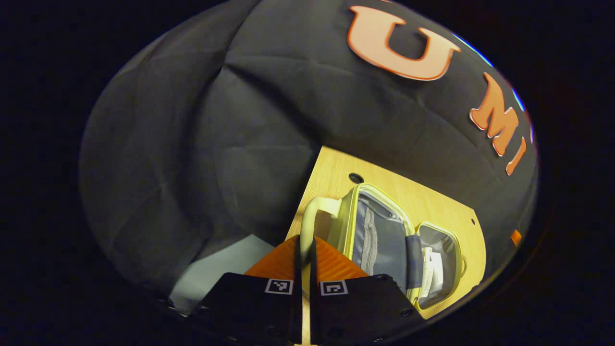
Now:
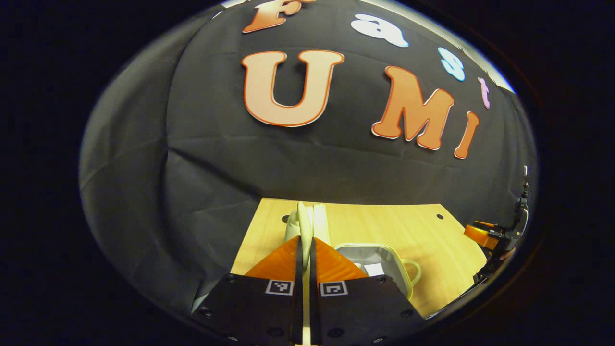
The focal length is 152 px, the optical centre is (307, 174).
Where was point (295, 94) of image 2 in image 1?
[414, 51]
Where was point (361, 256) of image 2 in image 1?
[429, 240]
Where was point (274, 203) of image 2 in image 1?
[337, 155]
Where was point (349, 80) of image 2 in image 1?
[458, 61]
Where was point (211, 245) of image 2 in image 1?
[237, 196]
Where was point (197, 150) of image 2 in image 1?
[264, 67]
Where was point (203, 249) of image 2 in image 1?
[225, 199]
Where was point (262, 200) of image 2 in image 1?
[322, 148]
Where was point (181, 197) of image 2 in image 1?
[218, 126]
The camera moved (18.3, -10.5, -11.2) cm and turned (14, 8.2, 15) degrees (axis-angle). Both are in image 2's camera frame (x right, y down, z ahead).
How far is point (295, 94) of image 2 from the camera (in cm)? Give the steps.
In image 1: (414, 51)
Lens distortion: too large to triangulate
Estimated depth ≈ 39.9 cm
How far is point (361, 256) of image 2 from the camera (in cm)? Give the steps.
In image 1: (429, 240)
Lens distortion: too large to triangulate
Estimated depth ≈ 41.5 cm
